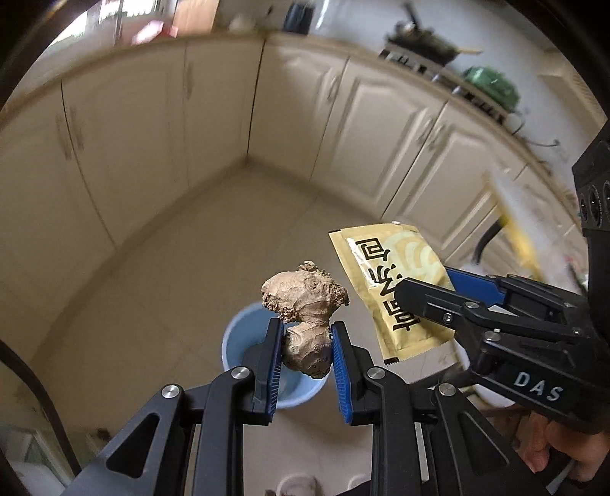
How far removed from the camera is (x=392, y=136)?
824mm

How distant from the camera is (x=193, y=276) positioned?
0.81 m

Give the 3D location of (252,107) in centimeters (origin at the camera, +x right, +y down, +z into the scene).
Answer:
(-24.9, -76.7, 95.8)

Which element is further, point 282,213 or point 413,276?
point 282,213

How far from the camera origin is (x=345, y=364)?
0.265ft

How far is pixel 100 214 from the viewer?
532mm

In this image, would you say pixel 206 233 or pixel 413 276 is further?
pixel 206 233

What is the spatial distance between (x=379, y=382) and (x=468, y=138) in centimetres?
98.0

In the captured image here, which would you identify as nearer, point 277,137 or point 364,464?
point 364,464

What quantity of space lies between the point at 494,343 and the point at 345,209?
1.20 m

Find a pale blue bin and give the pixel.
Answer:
(238, 343)

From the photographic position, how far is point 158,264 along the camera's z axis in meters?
0.79

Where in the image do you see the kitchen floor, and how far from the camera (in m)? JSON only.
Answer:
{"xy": [183, 244], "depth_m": 0.868}

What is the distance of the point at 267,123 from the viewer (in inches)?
40.60

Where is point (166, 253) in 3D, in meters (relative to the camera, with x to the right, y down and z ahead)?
(-0.532, -0.055, 0.825)

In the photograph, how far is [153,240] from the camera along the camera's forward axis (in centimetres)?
83.4

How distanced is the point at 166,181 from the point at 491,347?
0.98 m

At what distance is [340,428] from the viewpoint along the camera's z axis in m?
0.61

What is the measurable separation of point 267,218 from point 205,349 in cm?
61.7
